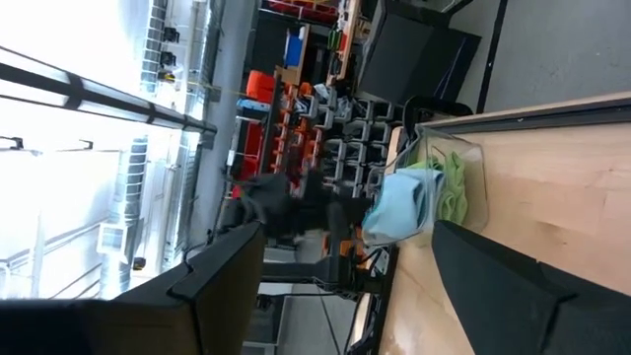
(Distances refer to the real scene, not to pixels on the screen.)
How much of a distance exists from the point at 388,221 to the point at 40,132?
10.856 ft

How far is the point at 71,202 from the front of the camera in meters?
3.248

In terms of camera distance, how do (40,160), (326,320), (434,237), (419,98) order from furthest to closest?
1. (326,320)
2. (40,160)
3. (419,98)
4. (434,237)

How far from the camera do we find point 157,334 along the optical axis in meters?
0.048

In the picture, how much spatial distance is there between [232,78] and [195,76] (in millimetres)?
578

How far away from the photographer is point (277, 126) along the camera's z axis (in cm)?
240.0

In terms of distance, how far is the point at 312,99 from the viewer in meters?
2.369

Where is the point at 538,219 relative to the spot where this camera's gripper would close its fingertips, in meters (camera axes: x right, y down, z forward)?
(0.256, 0.028, 0.273)

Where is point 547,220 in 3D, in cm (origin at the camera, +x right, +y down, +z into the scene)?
(26.9, 4.6, 37.0)

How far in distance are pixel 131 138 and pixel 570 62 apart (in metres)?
4.174

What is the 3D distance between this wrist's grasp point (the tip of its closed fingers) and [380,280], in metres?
0.700

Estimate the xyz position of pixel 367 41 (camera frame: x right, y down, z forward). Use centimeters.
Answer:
(33.2, -92.4, 212.2)

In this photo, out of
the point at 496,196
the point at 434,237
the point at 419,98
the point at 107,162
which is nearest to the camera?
the point at 434,237

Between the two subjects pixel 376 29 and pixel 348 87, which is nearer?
pixel 376 29

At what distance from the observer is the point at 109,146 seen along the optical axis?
12.105ft

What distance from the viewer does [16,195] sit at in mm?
2567

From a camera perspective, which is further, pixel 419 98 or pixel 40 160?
pixel 40 160

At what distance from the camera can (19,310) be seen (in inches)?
1.38

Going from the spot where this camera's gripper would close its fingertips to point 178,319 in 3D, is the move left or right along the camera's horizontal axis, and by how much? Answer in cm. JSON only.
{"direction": "left", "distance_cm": 3.4}

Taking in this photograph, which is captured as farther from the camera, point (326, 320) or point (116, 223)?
point (326, 320)

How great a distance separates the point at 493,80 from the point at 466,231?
205.3cm

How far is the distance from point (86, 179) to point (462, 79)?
3740 mm

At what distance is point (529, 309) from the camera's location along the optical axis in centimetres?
6.4

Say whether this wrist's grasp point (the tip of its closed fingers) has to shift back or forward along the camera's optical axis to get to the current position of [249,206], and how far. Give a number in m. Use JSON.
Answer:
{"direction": "forward", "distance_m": 0.389}

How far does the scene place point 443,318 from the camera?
53.6 cm

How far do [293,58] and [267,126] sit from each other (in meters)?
2.645

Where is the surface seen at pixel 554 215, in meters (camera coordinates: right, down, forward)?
(0.272, 0.040, 0.363)
